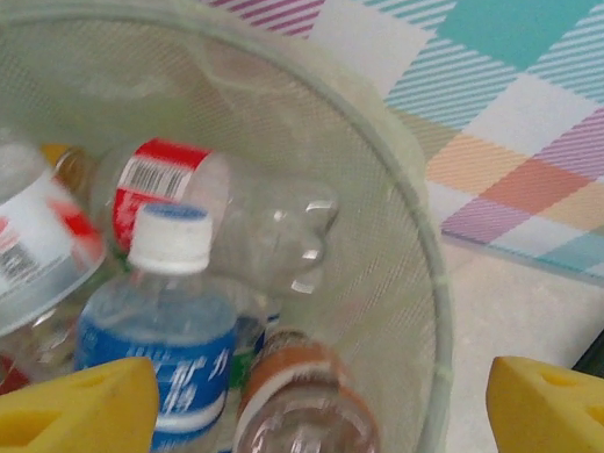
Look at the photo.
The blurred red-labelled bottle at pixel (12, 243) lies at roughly 6.9 in from the camera.
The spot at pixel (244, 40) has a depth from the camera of 9.0 in.
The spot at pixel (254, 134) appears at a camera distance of 10.4 in.
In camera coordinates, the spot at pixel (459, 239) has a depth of 24.0 in.
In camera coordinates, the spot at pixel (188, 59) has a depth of 9.2 in.
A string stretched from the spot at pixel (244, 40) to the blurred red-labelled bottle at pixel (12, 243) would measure 5.5 in.
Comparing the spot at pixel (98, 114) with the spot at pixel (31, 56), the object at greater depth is the spot at pixel (98, 114).
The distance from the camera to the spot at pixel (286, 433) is 6.7 in.
